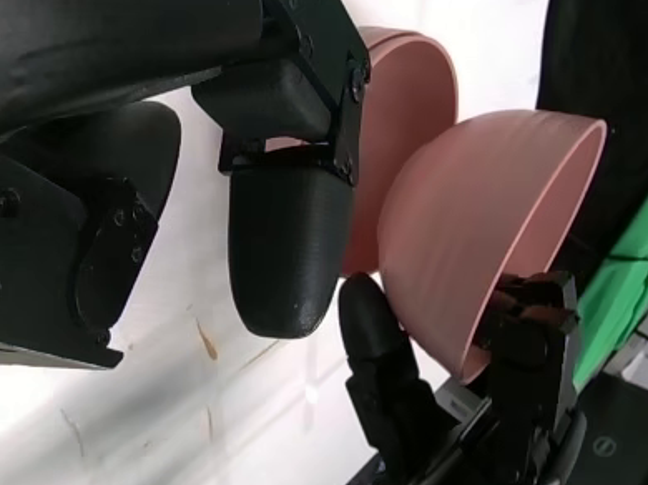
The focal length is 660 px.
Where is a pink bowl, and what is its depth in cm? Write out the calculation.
Position in the image: (482, 205)
Opposite edges: (406, 327), (542, 111)
Size in the image = √((542 − 406)² + (327 − 111)²) = 255 px
Real size ≈ 9.6 cm
Distance = focal length × real size / size in the image = 660 × 9.6 / 255 = 24.8 cm
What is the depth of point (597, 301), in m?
1.033
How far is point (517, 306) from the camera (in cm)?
24.4
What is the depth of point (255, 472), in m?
0.561
